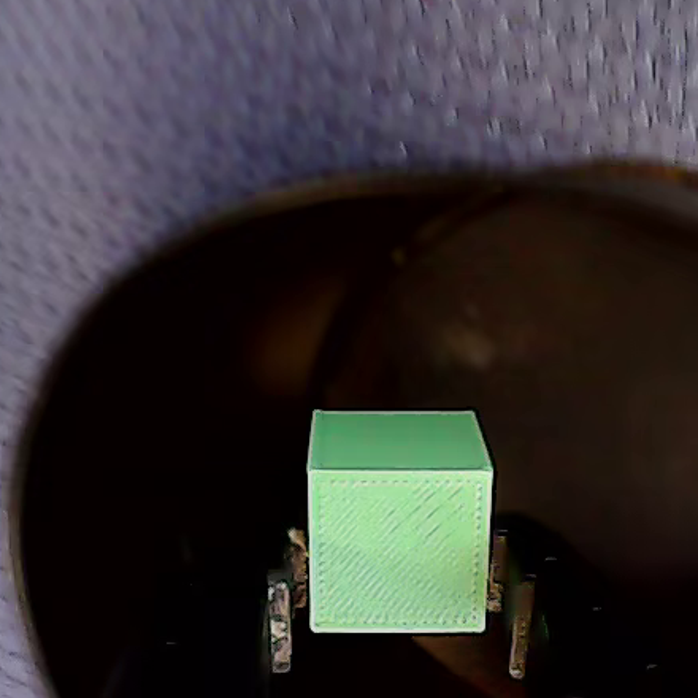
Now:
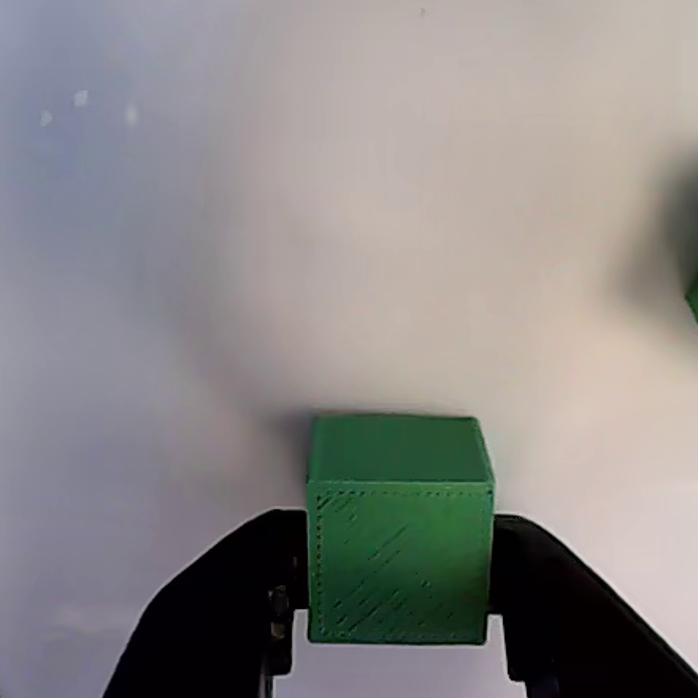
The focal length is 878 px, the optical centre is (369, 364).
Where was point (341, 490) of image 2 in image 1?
moved
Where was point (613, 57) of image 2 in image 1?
out of view
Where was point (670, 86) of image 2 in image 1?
out of view
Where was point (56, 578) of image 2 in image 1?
out of view
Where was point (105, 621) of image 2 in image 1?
out of view
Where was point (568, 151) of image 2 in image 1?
out of view
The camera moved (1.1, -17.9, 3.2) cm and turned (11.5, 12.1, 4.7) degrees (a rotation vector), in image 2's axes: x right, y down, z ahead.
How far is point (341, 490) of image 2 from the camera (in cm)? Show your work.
Match in image 1: it moved, so can't triangulate
Depth by eye: about 9.0 cm
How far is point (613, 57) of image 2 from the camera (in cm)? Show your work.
Match in image 1: out of view, so can't triangulate
Depth by eye: about 8.7 cm
